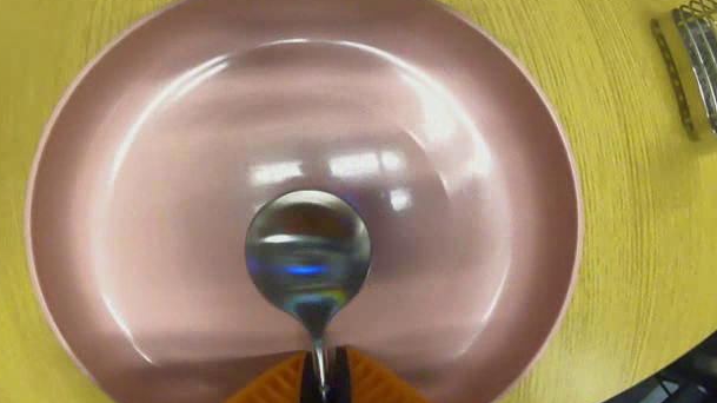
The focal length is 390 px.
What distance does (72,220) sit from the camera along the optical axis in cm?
11.3

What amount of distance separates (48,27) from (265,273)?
7.37 inches

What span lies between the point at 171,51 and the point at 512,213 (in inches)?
6.02

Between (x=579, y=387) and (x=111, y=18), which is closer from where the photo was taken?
(x=111, y=18)

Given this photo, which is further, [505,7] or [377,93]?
[505,7]

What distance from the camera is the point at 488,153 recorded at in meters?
0.150

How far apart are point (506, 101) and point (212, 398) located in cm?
18.0

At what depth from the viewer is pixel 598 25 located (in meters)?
0.179

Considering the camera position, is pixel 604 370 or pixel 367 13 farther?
pixel 604 370

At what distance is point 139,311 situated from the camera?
0.126 metres

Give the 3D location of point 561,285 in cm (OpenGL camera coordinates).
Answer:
(8.5, -4.0, -14.3)

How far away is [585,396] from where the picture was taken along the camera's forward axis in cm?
17.3

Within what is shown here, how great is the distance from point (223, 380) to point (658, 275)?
0.826 ft

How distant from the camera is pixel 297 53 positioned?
0.139m

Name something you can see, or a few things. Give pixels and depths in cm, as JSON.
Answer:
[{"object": "shiny metal spoon", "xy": [309, 251], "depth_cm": 12.9}, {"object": "round pink plate", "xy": [133, 119], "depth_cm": 12.5}]

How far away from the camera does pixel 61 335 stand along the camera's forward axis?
0.100 metres

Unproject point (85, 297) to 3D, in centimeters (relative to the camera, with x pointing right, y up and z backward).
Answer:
(-10.1, -4.1, -11.4)

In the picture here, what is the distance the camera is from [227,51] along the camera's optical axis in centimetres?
13.2
